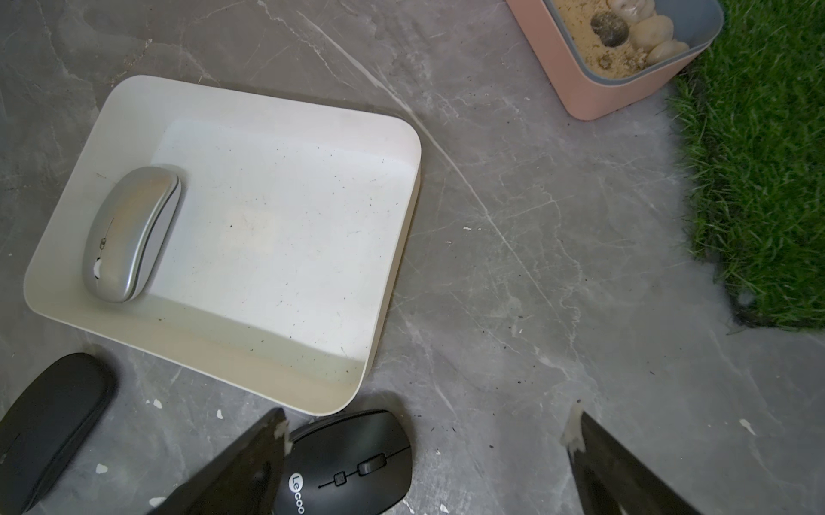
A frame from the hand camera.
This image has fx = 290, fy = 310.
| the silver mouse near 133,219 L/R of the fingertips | Left |
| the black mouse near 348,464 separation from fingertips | 12 cm |
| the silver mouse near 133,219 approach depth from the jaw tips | 16 cm |
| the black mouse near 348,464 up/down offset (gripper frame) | Down by 10 cm |
